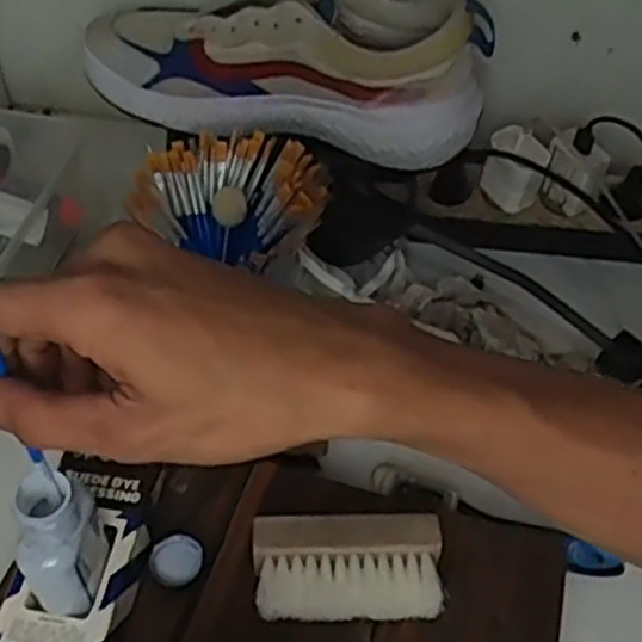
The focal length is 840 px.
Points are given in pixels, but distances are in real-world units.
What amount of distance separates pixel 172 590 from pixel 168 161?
25.5 cm

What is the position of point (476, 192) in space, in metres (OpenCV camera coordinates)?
(0.118, -0.098, 0.644)

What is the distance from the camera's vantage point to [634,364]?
577 millimetres

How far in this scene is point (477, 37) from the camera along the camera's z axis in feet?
1.877

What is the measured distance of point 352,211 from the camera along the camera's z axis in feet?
2.107

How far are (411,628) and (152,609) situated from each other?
13.2 centimetres

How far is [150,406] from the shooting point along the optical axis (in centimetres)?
26.8

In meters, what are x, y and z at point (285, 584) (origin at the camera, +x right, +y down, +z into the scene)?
(-0.018, 0.131, 0.416)

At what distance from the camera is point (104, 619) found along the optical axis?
1.271ft

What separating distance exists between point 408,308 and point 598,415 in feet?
0.957

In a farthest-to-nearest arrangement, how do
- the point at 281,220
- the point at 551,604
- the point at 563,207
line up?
the point at 563,207
the point at 281,220
the point at 551,604

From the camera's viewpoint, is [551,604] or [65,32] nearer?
[551,604]

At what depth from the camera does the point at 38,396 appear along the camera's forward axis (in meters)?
0.284

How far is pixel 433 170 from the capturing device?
615mm

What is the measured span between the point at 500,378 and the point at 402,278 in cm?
33.0

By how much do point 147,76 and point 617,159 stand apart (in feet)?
1.161

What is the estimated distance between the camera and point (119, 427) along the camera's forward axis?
27.3 centimetres

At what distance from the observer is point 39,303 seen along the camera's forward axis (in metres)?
0.257

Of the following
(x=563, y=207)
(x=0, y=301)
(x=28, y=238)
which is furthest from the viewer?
(x=563, y=207)

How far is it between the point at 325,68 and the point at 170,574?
344mm

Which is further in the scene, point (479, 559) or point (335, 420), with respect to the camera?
point (479, 559)

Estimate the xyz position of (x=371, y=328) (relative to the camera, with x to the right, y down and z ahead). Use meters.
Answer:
(0.018, 0.003, 0.296)

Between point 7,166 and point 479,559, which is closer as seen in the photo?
point 479,559
